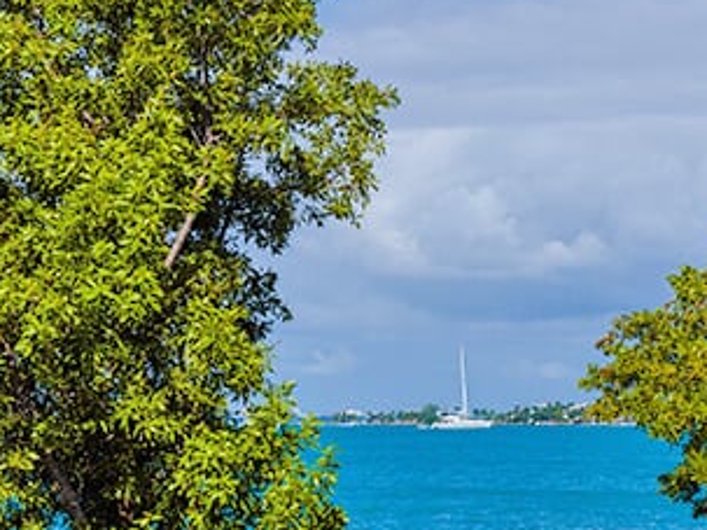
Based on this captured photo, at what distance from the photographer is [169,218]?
19.2m

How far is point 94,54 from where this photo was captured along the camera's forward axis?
1997cm

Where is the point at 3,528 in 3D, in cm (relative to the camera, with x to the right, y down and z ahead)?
(-351, 265, 1747)

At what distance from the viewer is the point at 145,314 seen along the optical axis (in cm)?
1695

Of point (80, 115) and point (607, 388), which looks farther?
point (607, 388)

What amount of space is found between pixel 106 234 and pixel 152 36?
3583 mm

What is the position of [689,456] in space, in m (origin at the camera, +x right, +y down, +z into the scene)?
(5.42, 3.09, 27.42)

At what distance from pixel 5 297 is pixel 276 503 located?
3288 millimetres

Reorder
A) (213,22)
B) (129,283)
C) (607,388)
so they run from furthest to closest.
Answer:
(607,388)
(213,22)
(129,283)

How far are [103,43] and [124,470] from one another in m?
5.03

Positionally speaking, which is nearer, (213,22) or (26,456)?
(26,456)

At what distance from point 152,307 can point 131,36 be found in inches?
159

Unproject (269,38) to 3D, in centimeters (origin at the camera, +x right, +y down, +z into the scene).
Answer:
(-96, -260, 2005)

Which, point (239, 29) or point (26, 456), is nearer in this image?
point (26, 456)

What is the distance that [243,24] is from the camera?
20.1 m

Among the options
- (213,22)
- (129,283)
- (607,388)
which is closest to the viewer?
(129,283)

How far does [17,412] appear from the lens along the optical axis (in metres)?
17.6

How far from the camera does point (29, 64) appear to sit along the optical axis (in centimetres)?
1904

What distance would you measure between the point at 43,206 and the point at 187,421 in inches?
106

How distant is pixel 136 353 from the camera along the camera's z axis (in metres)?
17.6

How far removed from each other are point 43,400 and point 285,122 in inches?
182

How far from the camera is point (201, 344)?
1737 centimetres

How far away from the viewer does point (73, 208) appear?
54.8ft
